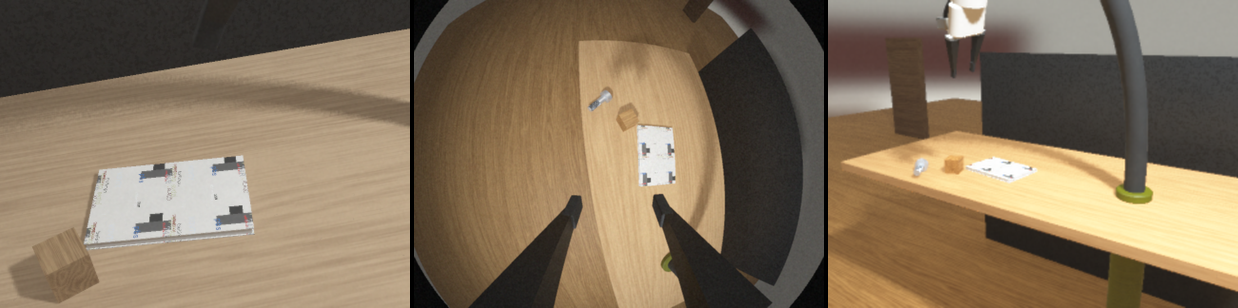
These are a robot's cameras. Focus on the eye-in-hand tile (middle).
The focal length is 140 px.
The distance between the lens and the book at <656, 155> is 42 cm.
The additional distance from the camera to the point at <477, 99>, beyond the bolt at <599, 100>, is 44 cm.
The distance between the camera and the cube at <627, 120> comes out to 37 cm.
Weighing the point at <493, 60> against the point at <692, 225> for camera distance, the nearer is the point at <692, 225>.
